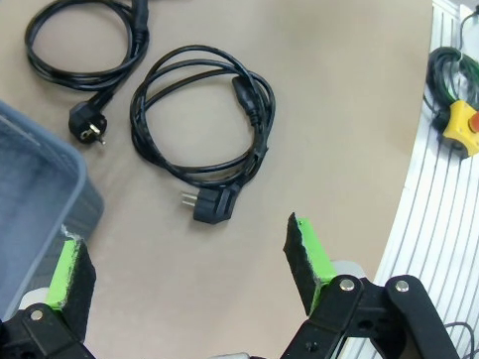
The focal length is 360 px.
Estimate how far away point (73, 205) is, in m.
0.243
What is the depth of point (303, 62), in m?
0.426
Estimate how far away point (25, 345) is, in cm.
8.5
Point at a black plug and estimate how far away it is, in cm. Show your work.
Location: (212, 204)
Endpoints: (211, 188), (216, 223)
Apparent span = sqrt((216 - 211)^2 + (223 - 188)^2) = 35 px
Actual span ≈ 3.4 cm
Depth = focal length * actual span / apparent span = 360 * 3.4 / 35 = 35.0 cm
